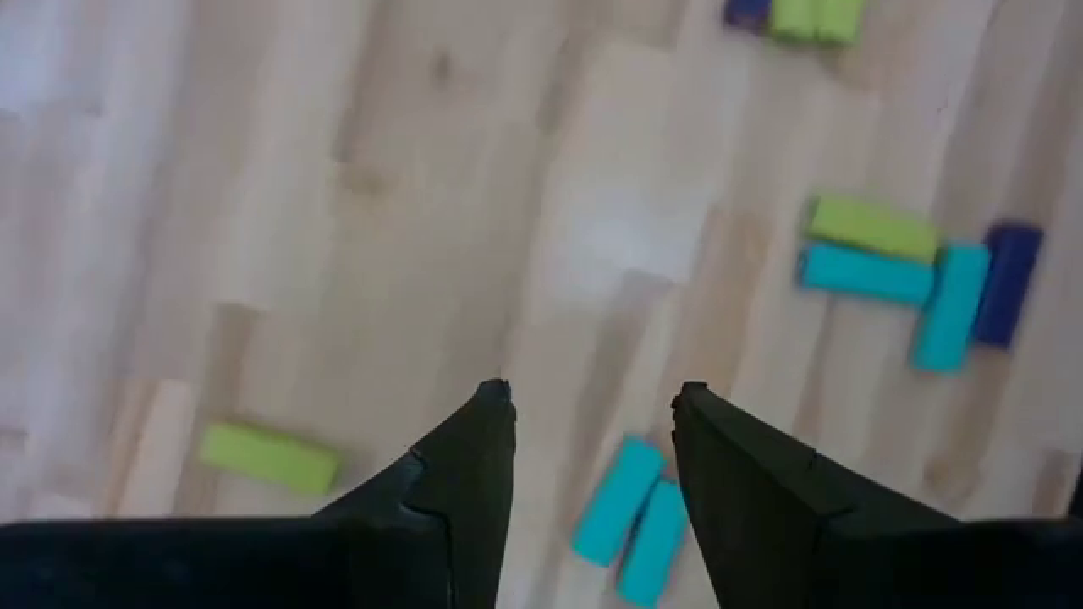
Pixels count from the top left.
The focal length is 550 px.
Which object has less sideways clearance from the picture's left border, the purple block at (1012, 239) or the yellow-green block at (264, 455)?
the yellow-green block
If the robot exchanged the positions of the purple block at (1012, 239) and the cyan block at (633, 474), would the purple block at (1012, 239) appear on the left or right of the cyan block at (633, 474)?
left
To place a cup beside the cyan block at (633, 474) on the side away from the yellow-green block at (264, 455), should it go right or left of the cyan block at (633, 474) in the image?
right
